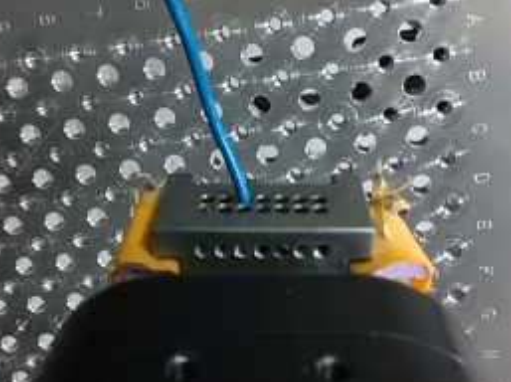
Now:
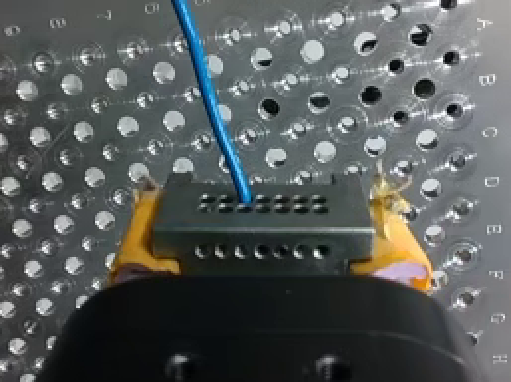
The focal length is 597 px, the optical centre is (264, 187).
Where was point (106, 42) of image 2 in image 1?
[96, 39]
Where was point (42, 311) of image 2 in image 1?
[34, 308]
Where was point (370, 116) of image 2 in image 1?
[361, 112]
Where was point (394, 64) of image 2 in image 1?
[384, 60]
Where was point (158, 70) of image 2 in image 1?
[148, 66]
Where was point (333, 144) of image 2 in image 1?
[323, 140]
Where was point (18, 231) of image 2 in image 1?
[9, 229]
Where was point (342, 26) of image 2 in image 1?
[332, 23]
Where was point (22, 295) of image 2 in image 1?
[14, 293]
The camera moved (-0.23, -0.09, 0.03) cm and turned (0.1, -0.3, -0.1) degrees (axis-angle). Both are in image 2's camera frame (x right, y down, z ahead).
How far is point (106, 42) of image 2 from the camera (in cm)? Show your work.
Same point in image 1: (96, 39)
Lens distortion: small
Without the rotation = (96, 39) rotated by (-0.1, 0.3, 0.1) degrees = (100, 40)
Disparity in x = 100 - 106 = -6 px, too small to triangulate
Estimated depth ≈ 24.4 cm
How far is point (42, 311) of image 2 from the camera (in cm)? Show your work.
Same point in image 1: (34, 308)
Lens distortion: small
Without the rotation = (34, 308) rotated by (-0.1, 0.3, 0.1) degrees = (37, 308)
Disparity in x = 37 - 42 = -5 px, too small to triangulate
Estimated depth ≈ 28.4 cm
